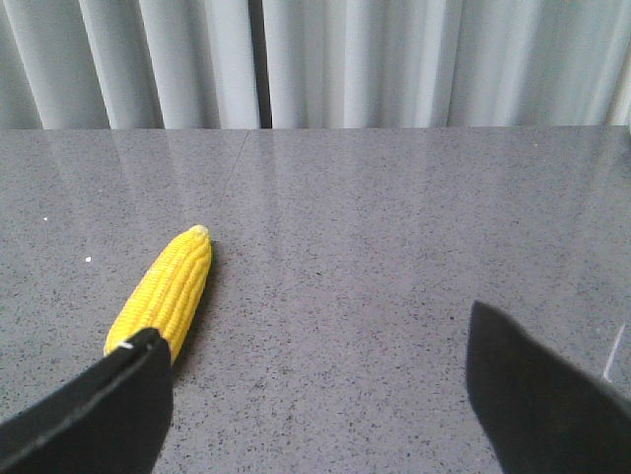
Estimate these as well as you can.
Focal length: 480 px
The distance separating the corn at <163, 301> from the fingertips is 27.3 cm.
